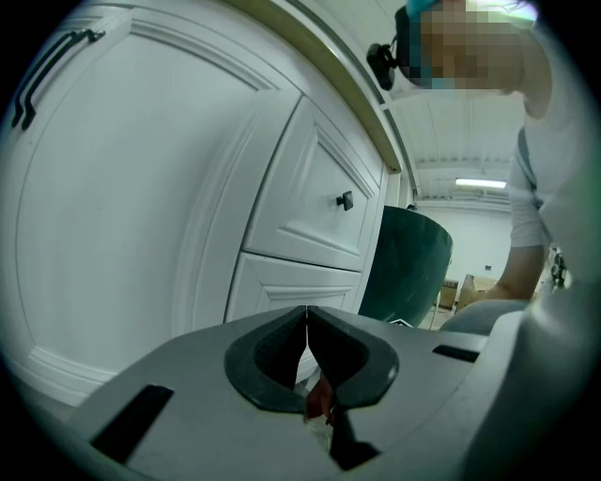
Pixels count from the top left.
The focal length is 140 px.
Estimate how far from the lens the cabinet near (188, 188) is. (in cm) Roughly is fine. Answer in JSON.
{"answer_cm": 9}
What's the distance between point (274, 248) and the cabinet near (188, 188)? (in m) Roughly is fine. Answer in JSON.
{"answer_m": 0.10}
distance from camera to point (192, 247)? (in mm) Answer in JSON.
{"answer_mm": 98}
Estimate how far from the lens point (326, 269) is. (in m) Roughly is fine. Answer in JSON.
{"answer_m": 0.22}
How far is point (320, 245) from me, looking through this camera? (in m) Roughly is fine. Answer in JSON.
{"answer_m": 0.20}
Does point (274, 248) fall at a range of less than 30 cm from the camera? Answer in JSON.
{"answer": true}
